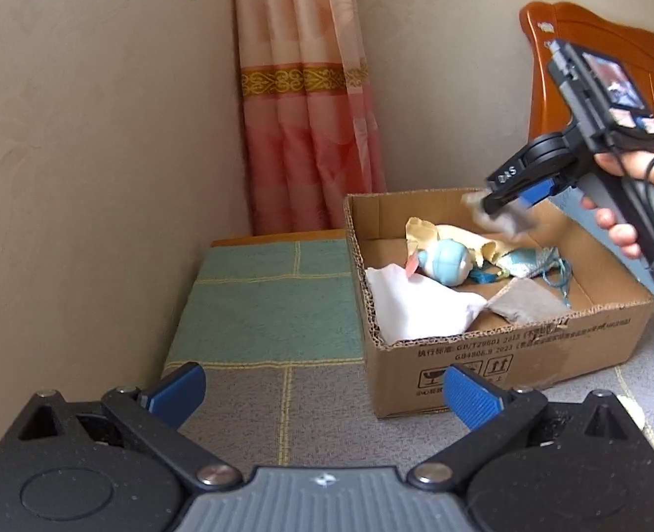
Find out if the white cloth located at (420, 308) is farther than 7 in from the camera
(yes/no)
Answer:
yes
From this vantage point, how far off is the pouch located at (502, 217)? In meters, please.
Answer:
0.317 m
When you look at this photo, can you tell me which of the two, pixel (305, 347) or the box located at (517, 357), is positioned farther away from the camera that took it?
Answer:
pixel (305, 347)
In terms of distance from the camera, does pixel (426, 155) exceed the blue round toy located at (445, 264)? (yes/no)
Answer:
yes
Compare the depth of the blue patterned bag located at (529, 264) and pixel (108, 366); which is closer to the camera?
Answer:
pixel (108, 366)
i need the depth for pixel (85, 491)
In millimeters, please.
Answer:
43 mm
